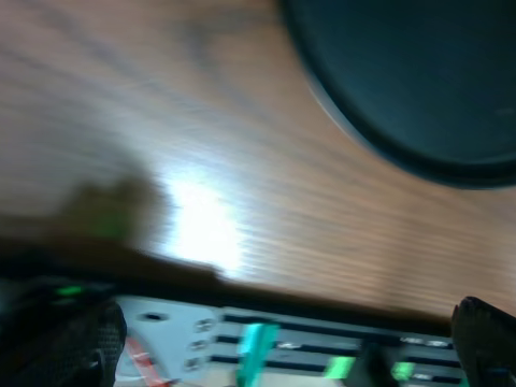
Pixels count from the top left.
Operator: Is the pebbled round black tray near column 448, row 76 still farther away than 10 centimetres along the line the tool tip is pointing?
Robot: yes
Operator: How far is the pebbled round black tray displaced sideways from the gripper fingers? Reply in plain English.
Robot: For the pebbled round black tray: 11 centimetres to the right.
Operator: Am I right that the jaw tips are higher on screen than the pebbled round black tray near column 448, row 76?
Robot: No.
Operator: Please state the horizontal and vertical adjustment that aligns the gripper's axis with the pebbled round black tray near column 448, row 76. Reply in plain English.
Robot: The sideways and vertical offset from the gripper's axis to the pebbled round black tray near column 448, row 76 is 11 centimetres to the right and 4 centimetres up.
